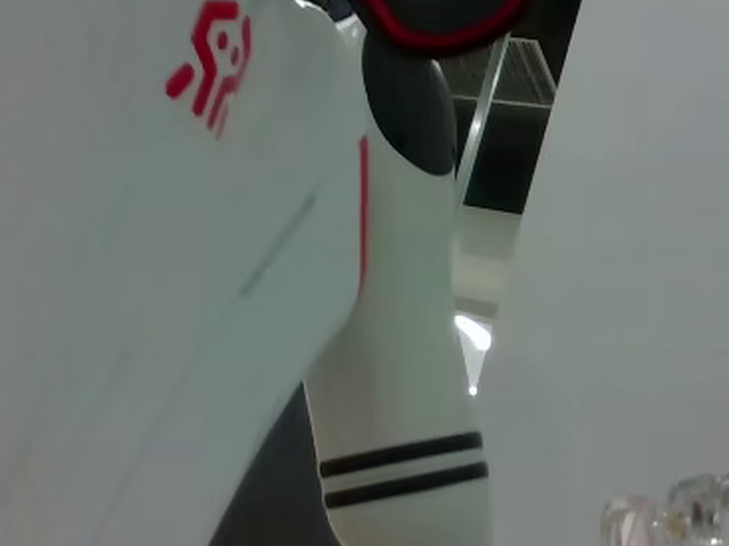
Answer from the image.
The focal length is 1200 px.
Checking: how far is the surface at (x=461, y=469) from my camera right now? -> roughly 455 mm
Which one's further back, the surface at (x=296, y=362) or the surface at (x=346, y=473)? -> the surface at (x=346, y=473)
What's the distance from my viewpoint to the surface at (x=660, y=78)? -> roughly 812 mm
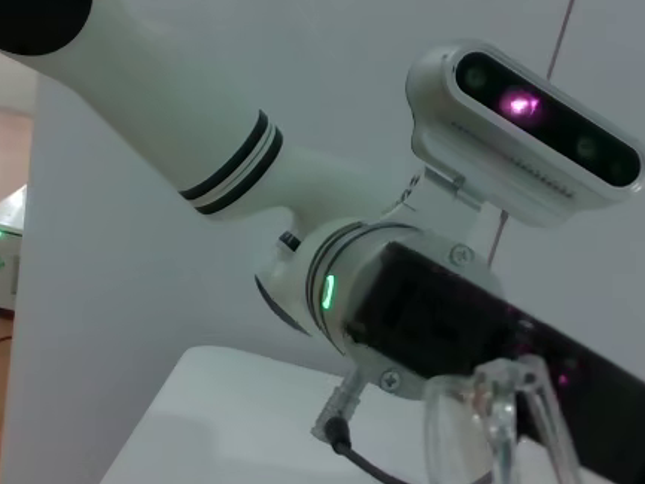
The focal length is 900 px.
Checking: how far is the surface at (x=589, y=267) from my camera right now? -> roughly 726 mm
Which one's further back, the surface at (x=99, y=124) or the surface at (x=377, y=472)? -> the surface at (x=99, y=124)
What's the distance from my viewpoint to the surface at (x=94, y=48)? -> roughly 321 mm
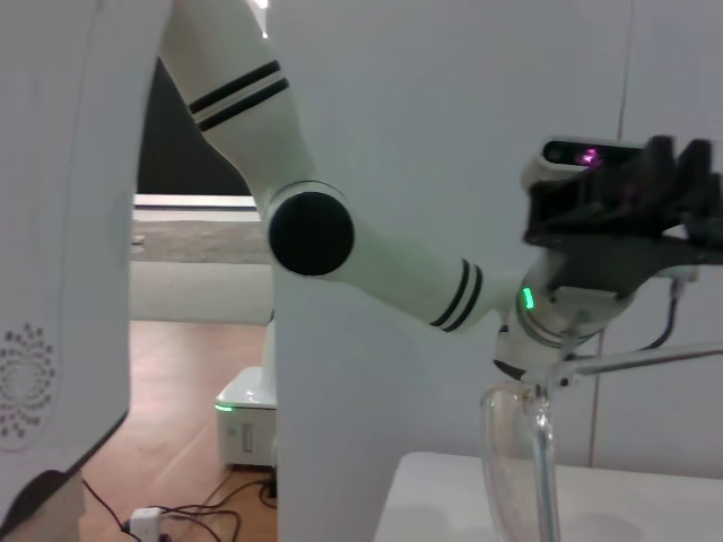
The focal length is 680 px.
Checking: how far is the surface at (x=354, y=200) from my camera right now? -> roughly 798 mm
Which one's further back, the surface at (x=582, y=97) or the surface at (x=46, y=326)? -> the surface at (x=582, y=97)
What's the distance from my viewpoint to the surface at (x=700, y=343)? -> roughly 769 mm
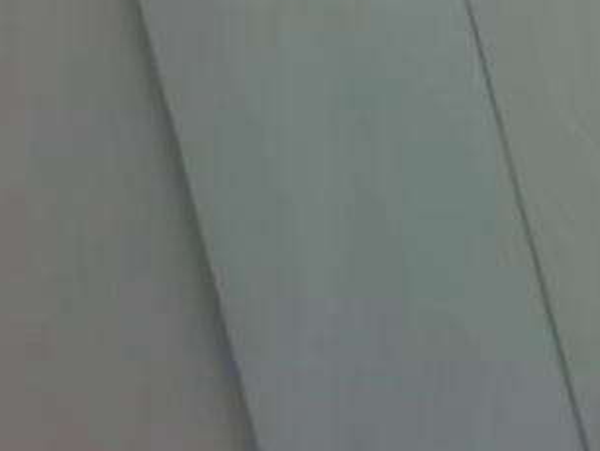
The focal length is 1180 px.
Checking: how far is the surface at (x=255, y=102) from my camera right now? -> roughly 881 mm
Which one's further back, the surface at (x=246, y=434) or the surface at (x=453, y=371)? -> the surface at (x=246, y=434)
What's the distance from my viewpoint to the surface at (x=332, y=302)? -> roughly 851 mm
